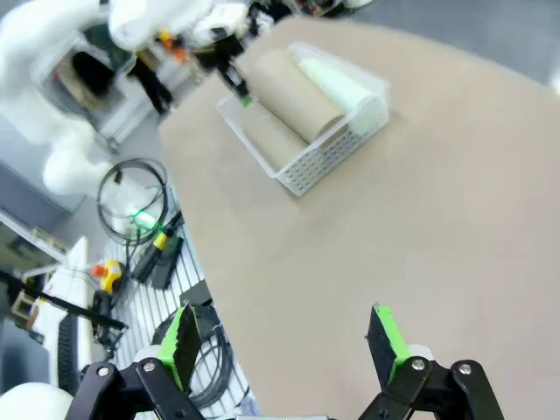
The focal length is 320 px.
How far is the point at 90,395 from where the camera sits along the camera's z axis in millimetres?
73

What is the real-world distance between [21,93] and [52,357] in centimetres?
85.1

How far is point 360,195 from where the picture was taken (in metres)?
0.425

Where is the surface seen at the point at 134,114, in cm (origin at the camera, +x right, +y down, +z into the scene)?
(-191.6, -139.0, 369.4)

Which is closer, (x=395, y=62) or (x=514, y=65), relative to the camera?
(x=395, y=62)

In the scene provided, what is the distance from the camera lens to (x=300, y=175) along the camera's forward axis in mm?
445

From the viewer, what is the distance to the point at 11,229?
26.87 inches

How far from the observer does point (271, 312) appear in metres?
0.410

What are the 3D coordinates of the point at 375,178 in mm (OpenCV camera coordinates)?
(132, -59, 427)

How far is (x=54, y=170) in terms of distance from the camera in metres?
0.657

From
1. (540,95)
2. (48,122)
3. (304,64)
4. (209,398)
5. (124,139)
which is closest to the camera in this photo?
(540,95)

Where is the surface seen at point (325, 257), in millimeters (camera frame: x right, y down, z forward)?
(58, 48, 408)

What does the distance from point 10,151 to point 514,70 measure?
5.103 m

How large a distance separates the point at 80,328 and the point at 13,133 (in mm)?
3709

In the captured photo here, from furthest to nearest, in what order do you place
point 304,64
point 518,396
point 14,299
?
point 14,299 → point 304,64 → point 518,396

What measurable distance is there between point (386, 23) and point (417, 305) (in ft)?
8.331

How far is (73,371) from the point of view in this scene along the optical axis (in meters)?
0.720

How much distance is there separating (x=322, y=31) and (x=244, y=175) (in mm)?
488

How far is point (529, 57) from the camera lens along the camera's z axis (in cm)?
127.3

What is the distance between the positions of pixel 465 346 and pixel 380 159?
0.279 m

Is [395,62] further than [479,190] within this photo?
Yes

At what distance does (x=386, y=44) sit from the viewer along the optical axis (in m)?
0.575

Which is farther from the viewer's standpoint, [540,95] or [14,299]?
[14,299]
